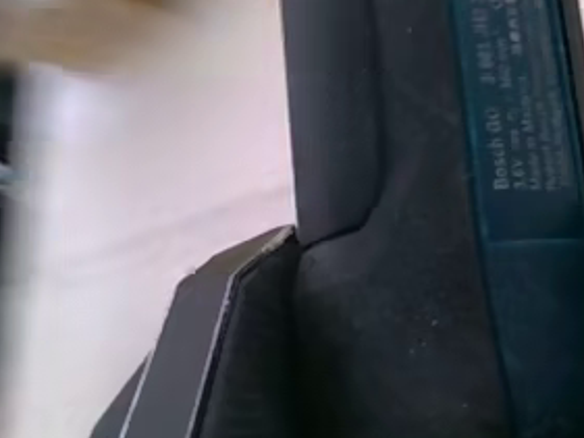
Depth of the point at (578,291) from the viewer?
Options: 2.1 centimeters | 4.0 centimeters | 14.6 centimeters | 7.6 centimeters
7.6 centimeters
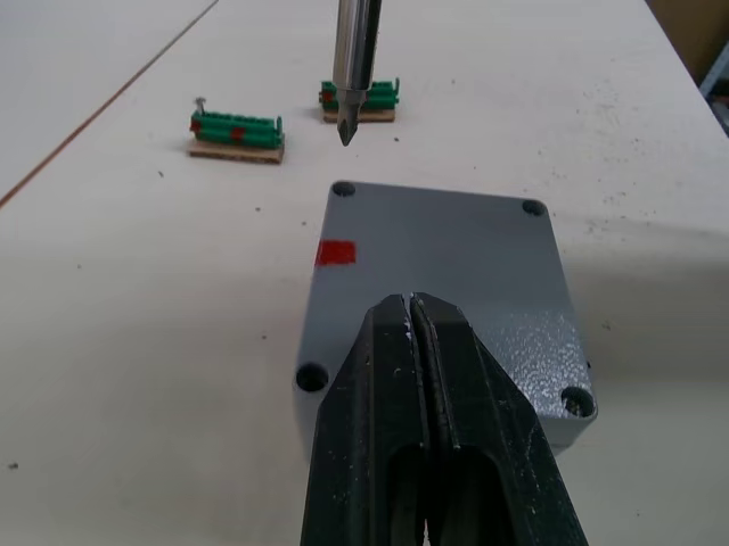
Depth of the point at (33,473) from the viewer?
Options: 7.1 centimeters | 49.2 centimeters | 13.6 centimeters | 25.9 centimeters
13.6 centimeters
